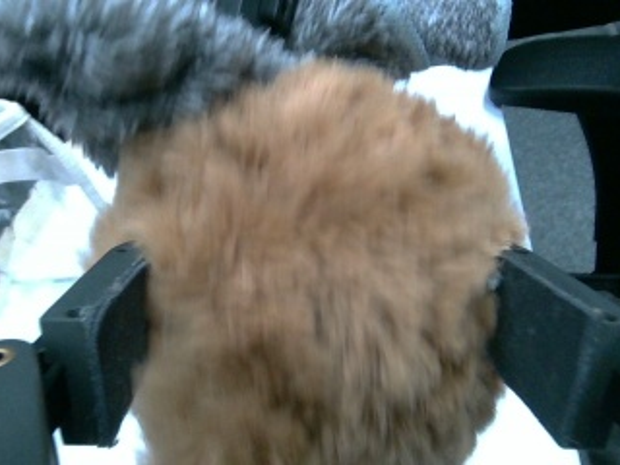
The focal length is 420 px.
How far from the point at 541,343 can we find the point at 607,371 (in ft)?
0.04

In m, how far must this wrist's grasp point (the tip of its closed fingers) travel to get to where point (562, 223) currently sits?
1.20

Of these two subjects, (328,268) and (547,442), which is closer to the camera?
(328,268)

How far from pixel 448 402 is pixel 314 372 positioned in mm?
29

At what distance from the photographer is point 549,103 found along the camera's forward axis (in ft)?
1.26

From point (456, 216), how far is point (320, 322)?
0.120ft

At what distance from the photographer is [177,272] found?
81 mm

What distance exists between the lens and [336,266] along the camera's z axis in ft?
0.27

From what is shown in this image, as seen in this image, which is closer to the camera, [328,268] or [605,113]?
[328,268]

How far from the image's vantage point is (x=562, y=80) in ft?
1.23

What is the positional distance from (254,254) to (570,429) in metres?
0.06

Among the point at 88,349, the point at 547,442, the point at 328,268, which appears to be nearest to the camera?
the point at 88,349

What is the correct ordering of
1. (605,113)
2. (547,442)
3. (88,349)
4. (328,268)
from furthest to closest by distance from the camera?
(605,113) → (547,442) → (328,268) → (88,349)

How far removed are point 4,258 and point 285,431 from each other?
46.9 cm

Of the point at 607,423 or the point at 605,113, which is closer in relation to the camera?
the point at 607,423

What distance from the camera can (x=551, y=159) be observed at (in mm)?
1242

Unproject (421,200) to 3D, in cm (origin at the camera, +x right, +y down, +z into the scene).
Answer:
(2.3, -0.7, 8.8)

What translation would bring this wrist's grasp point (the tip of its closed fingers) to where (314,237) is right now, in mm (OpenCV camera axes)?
(0, -7, -30)

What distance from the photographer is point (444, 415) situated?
0.283 ft

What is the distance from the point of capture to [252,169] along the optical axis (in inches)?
3.35

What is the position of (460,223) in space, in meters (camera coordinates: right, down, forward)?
(0.031, -0.002, 0.090)

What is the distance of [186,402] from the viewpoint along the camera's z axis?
0.08 meters

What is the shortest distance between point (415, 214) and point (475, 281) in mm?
18

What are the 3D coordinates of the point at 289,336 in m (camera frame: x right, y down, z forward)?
(-0.004, 0.019, 0.078)

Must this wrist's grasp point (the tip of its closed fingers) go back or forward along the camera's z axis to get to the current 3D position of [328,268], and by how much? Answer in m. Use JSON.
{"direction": "back", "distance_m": 0.032}

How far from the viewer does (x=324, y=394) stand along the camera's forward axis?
7.9 centimetres

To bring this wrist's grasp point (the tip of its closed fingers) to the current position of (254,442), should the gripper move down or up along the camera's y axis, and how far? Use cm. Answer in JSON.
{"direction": "down", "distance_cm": 3.2}
